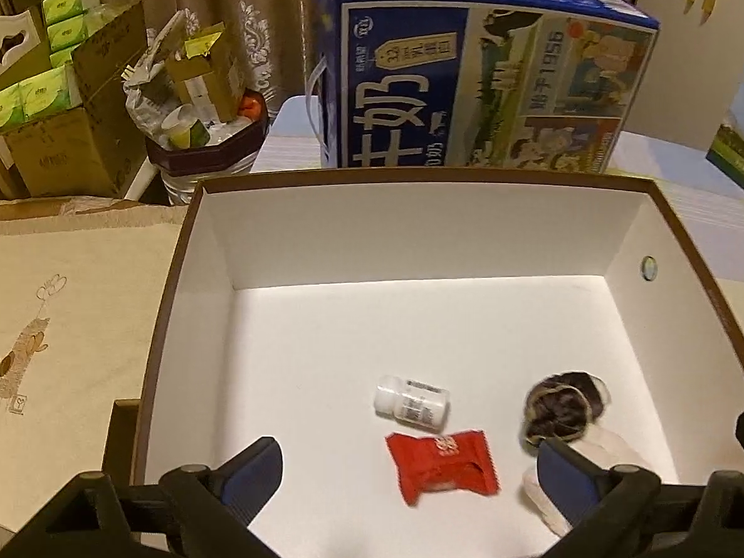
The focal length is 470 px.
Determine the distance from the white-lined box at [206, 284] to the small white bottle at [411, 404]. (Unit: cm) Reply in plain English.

Straight line: 16.3cm.

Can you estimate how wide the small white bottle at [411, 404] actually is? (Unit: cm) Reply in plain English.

Looks like 3.1cm.

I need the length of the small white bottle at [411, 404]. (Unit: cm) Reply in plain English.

I'd put the small white bottle at [411, 404] at 5.1cm.

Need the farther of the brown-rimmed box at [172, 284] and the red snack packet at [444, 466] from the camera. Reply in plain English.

I think the red snack packet.

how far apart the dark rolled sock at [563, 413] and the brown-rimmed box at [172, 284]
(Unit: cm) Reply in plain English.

Straight line: 25.2cm.

